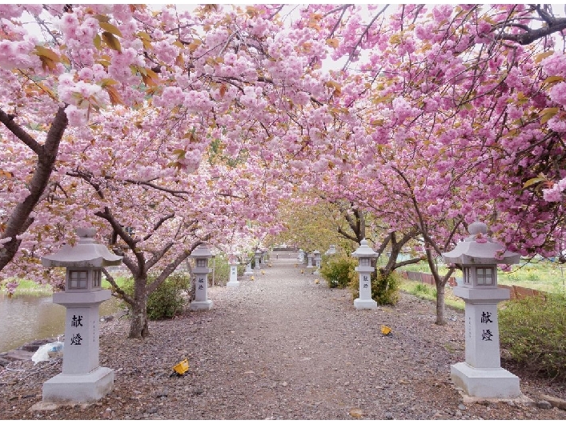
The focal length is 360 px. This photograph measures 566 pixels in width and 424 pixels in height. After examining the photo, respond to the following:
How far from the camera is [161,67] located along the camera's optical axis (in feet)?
9.43

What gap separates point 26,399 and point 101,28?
3952 mm

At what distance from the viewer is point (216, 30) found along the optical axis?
2.65 meters

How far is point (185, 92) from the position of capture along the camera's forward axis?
8.74 feet

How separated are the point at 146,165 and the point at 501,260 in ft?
14.1

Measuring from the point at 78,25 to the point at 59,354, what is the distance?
5.64 metres

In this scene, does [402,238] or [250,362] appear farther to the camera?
[402,238]

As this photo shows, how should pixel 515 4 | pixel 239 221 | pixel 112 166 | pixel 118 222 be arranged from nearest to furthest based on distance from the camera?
pixel 515 4 → pixel 112 166 → pixel 118 222 → pixel 239 221

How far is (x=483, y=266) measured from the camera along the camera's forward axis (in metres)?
3.81

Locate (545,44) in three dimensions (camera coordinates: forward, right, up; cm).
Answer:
(321, 237, 151)

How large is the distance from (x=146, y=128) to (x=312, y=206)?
7.45m

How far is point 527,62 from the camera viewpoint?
130 inches

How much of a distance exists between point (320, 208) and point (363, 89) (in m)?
7.49

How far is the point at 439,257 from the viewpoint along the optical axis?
6845mm

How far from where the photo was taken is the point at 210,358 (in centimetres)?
523

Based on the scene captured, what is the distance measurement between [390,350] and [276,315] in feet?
11.8

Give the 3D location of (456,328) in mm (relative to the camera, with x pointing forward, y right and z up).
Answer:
(6874, 3340, -2239)

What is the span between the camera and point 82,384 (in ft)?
12.0

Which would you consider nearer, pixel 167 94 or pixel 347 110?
pixel 167 94

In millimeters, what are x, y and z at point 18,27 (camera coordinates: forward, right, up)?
(1871, -1352, 945)

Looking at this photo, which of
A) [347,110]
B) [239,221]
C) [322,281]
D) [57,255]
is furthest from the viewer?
[322,281]

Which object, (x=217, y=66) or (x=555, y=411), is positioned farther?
(x=555, y=411)

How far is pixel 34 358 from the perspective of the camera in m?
5.58
